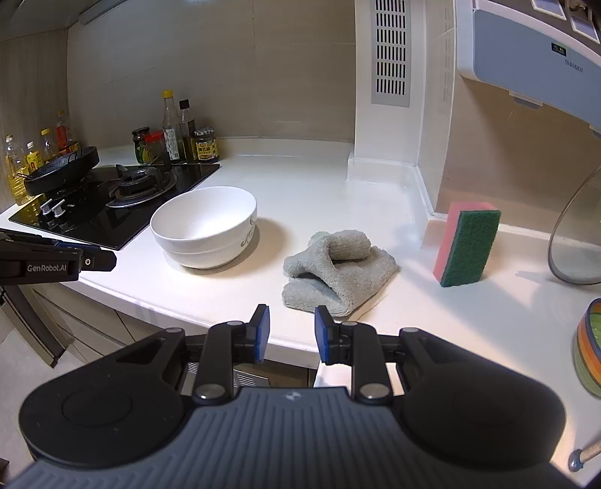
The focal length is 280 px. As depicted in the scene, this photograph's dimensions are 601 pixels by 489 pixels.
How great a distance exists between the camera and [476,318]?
0.951 ft

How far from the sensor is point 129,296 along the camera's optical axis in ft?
1.127

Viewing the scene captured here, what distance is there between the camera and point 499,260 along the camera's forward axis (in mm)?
371

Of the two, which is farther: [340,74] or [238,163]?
[238,163]

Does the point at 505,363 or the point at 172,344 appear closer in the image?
the point at 172,344

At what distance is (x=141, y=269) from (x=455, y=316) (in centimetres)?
45.3

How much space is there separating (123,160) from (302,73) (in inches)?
29.19

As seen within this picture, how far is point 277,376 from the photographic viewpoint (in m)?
0.328

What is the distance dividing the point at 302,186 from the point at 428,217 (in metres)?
0.304

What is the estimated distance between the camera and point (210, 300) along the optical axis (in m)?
0.339

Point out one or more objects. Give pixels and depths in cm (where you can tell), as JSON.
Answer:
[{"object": "striped bowl", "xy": [590, 354]}, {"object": "pan", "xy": [62, 169], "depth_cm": 62.8}, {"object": "wall", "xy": [520, 157], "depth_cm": 28.5}, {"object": "glass lid", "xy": [574, 240]}]

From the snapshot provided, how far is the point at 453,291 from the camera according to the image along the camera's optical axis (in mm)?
331

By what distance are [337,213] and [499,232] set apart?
29.3cm

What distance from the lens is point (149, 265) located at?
399mm

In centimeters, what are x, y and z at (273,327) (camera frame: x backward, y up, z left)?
(-30.5, -9.4, 2.1)

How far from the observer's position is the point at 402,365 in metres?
0.078

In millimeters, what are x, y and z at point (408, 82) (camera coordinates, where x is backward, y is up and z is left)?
(-470, 335, -242)
